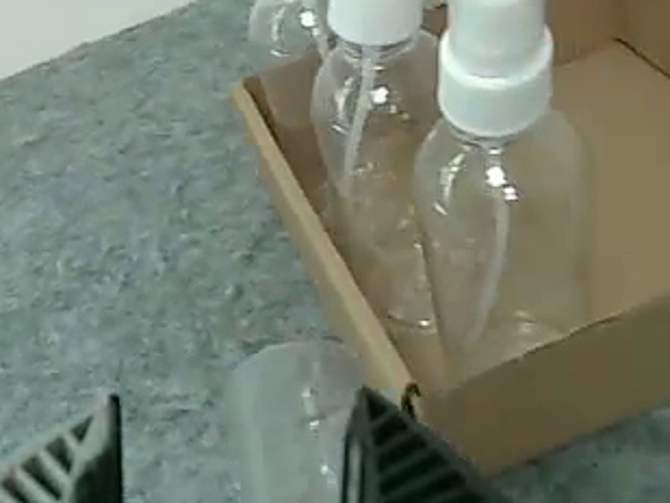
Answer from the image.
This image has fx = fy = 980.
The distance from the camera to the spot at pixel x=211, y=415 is 31.4 centimetres.
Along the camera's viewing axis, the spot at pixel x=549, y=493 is 27.0 centimetres out.
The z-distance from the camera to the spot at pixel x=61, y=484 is 10.2 centimetres.
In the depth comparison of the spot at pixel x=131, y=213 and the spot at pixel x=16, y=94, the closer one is the spot at pixel x=131, y=213.
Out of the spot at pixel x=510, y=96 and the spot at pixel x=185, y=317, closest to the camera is the spot at pixel x=510, y=96.
